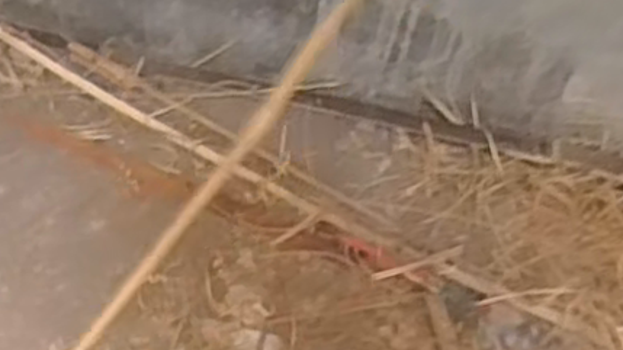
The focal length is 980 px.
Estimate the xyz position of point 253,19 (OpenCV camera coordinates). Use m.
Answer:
(-0.060, -0.159, 1.011)

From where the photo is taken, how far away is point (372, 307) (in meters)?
0.91

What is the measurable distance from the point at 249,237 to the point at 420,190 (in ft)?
0.60

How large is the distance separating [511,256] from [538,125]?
166mm

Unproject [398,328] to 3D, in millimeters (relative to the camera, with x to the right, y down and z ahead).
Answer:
(79, 140, 899)

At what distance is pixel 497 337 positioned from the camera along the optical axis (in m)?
0.91

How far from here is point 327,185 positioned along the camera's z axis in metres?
0.99

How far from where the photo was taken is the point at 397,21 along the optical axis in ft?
3.22

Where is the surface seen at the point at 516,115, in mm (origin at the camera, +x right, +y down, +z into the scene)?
(211, -61, 1048)

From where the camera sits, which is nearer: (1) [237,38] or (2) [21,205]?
(2) [21,205]

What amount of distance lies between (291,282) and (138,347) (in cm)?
15.9

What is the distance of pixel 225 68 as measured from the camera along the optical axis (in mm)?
1049

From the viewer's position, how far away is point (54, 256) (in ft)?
2.96

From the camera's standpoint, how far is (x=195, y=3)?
3.329ft

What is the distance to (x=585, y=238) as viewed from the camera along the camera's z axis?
3.142 ft

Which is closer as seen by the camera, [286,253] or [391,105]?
[286,253]

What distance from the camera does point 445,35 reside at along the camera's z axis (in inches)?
38.79

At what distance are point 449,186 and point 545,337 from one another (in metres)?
0.18

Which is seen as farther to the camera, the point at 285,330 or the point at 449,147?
the point at 449,147

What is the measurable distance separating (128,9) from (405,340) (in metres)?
0.45

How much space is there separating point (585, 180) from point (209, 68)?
1.311 ft
